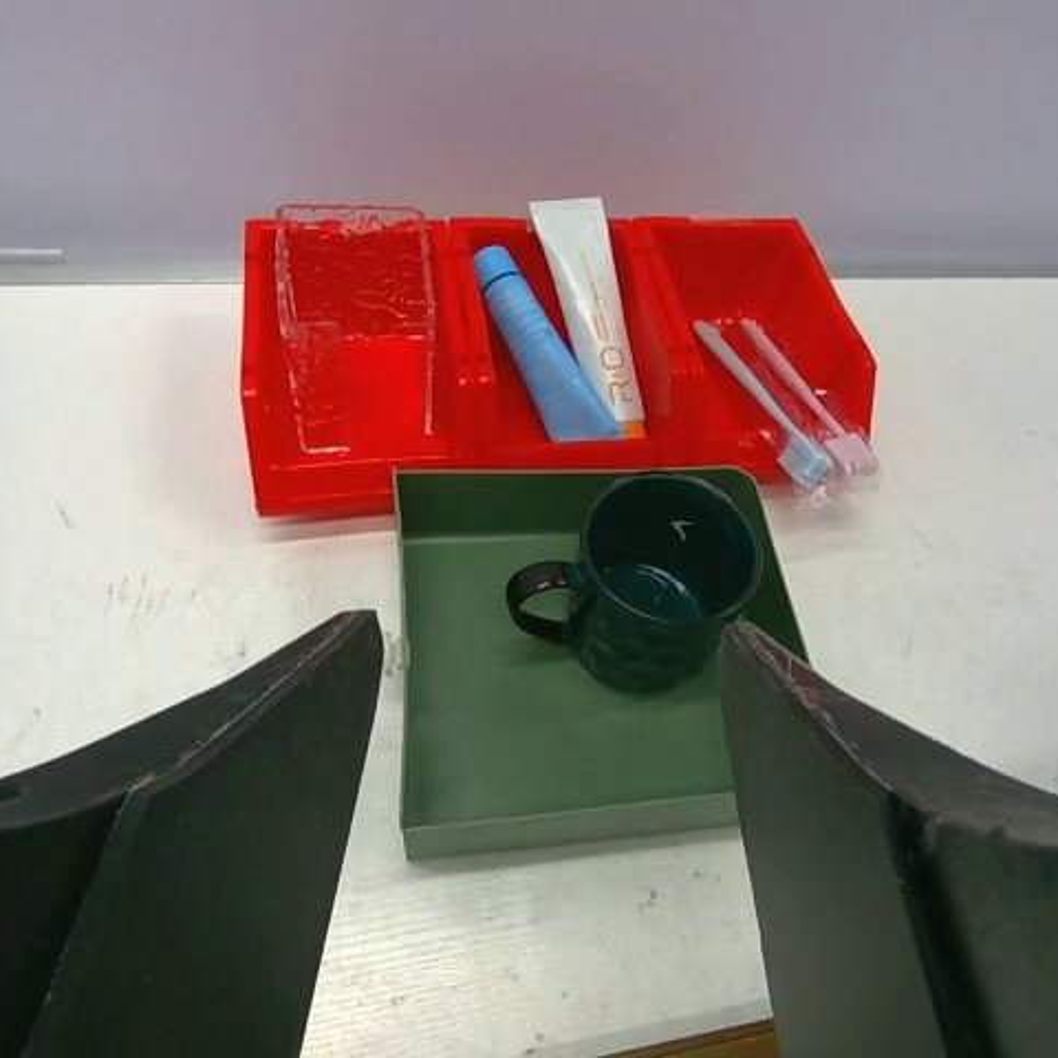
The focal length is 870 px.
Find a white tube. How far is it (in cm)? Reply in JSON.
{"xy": [571, 225], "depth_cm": 54.2}
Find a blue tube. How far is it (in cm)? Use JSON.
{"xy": [567, 402], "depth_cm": 52.0}
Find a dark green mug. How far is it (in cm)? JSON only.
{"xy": [664, 574], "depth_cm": 48.9}
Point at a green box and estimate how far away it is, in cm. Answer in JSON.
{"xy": [527, 754], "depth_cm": 43.2}
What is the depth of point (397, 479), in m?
0.447
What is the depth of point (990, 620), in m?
0.521
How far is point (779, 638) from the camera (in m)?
0.444
